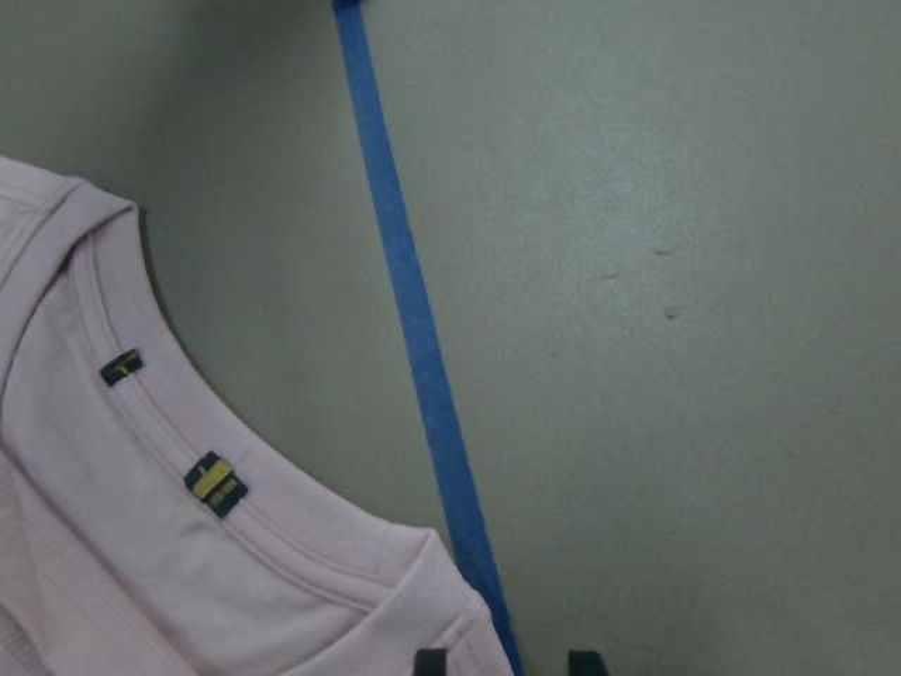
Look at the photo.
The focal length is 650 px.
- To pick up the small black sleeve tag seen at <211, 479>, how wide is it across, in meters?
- 0.012 meters
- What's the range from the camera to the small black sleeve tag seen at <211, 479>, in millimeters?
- 189 millimeters
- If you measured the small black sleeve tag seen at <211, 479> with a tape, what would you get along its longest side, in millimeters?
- 17 millimeters
